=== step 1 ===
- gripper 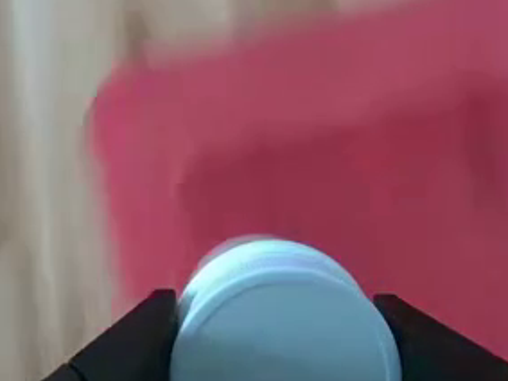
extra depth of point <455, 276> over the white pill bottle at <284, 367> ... 12.1 cm
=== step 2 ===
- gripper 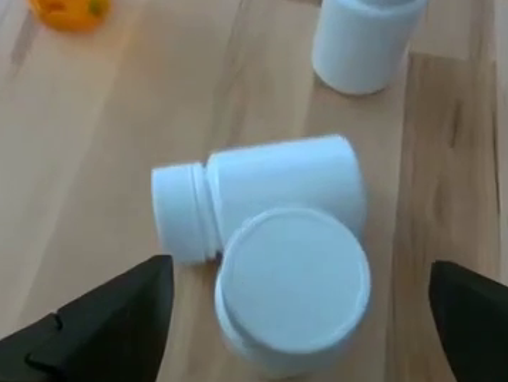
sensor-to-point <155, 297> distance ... 9.2 cm
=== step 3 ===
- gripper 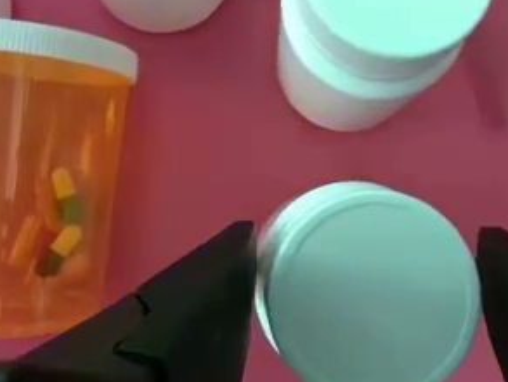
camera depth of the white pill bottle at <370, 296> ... 9.1 cm
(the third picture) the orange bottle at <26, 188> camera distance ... 13.3 cm
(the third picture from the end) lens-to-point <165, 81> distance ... 22.6 cm
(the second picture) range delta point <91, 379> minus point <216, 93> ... -14.7 cm
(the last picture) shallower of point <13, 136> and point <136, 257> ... Point <13, 136>
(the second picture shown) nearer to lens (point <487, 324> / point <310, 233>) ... Point <487, 324>
